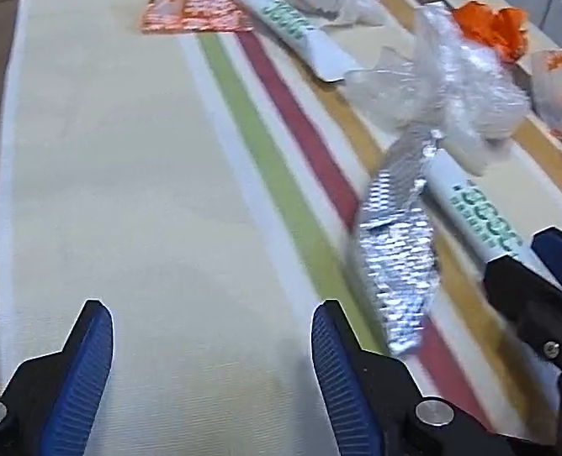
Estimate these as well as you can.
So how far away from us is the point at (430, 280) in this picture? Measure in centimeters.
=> 15.5 cm
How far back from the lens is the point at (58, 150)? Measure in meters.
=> 0.182 m
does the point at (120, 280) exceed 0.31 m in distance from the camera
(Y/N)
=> N
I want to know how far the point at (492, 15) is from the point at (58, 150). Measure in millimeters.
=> 228 mm
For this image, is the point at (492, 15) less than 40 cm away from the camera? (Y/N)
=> Y
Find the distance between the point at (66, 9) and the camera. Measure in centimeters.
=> 25.9 cm
